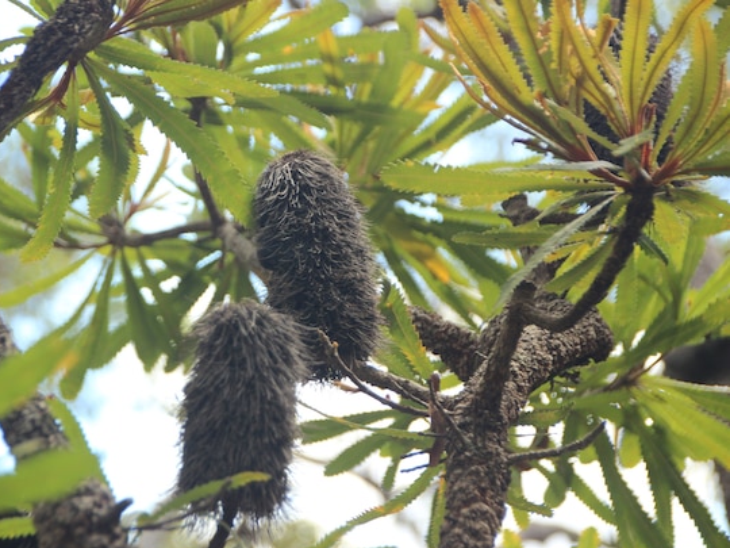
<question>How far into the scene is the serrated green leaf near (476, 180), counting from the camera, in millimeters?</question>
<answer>841 mm</answer>
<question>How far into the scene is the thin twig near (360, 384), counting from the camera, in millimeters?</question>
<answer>798 mm</answer>
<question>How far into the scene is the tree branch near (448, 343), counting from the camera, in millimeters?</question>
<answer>971 mm</answer>
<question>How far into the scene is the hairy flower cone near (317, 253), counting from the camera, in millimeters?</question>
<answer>842 mm</answer>
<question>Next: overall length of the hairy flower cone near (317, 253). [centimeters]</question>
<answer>13.2 cm</answer>
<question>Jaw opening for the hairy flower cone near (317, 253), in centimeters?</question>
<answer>6.5 cm</answer>
